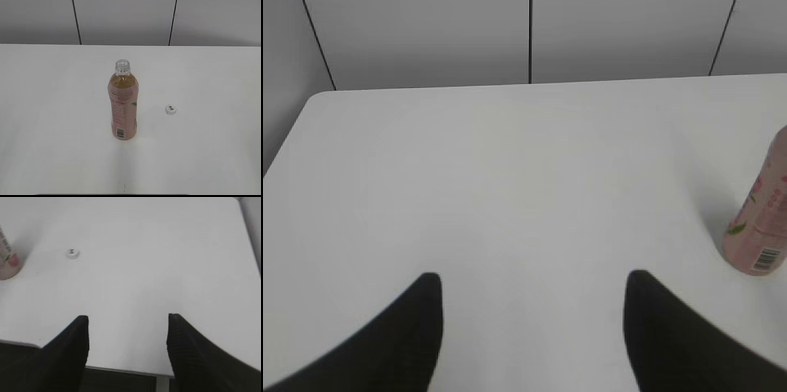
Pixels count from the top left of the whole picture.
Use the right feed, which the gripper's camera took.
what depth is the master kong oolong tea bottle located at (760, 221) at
380 millimetres.

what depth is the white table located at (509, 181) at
530 millimetres.

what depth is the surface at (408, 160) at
564 millimetres.

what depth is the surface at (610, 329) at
375 millimetres.

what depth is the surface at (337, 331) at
380 millimetres.

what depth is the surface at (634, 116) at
638 millimetres.

